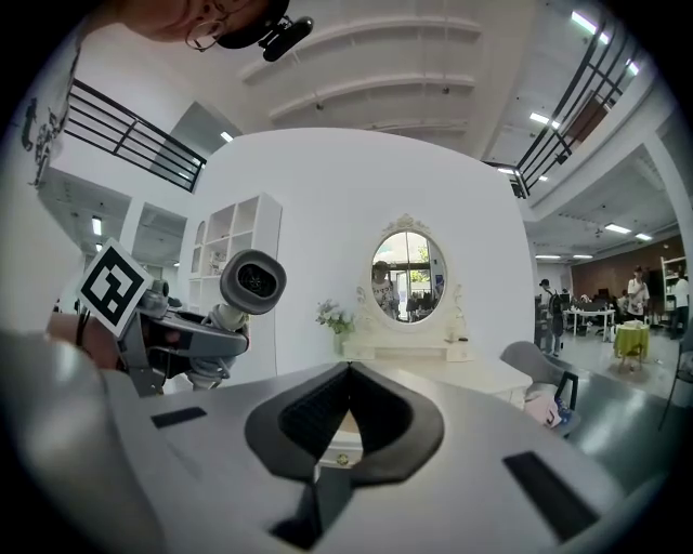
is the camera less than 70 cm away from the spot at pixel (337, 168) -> No
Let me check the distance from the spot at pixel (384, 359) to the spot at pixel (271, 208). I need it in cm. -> 130.5 cm
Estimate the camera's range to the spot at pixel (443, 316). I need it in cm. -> 84.0 cm
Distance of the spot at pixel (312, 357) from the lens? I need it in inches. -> 40.4 in
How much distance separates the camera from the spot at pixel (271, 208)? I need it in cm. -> 114.0 cm
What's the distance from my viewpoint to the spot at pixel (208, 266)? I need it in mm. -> 1217 mm
